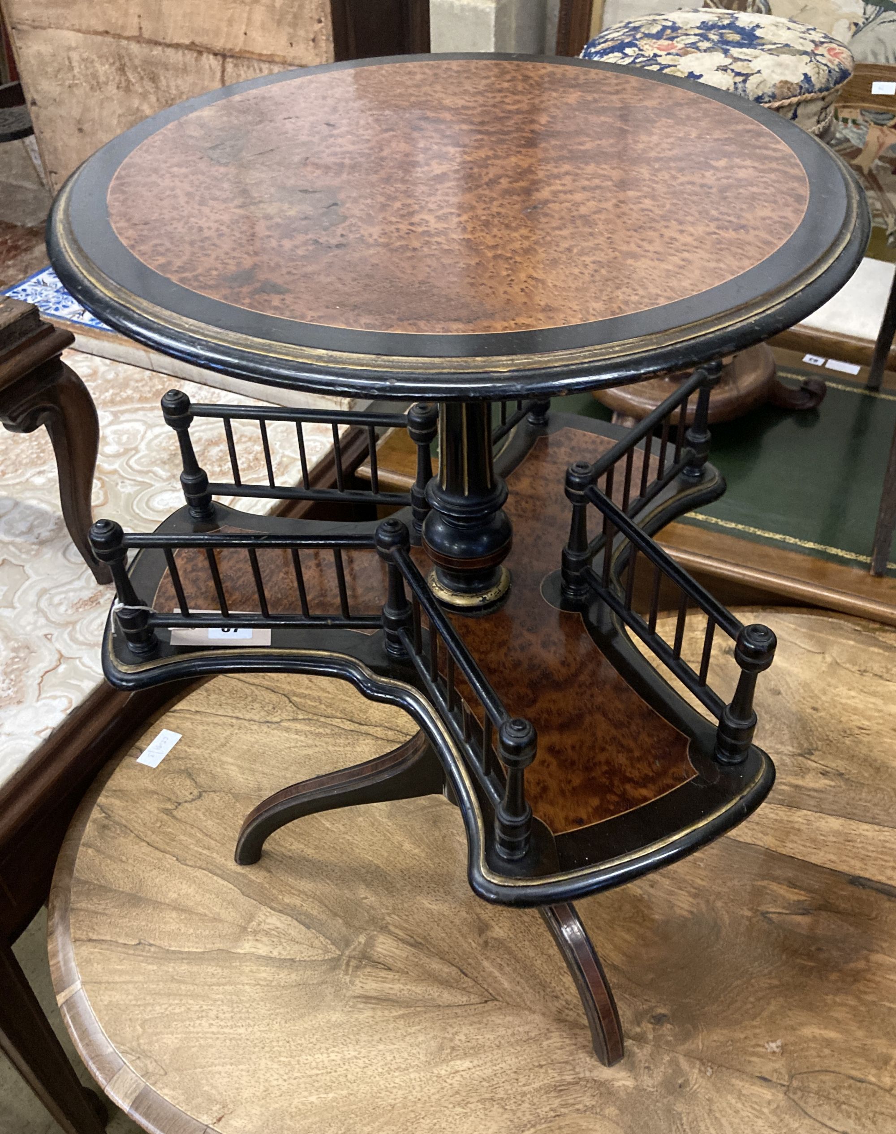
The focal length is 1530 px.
Question: Has the stool cushion got more than 1.1 metres of space between it and the camera? (Y/N)
Answer: Y

Question: What is the distance between the camera and the table foot located at x=345, y=791?
Answer: about 1.4 metres

Question: What is the depth value of the circular table top located at x=458, y=226?
Answer: about 1.1 metres

Question: Find the depth of pixel x=527, y=651.
Answer: about 1.3 metres

Question: I'm wondering how far the circular table top located at x=458, y=226 is from the stool cushion located at x=736, y=57.
Answer: about 0.8 metres

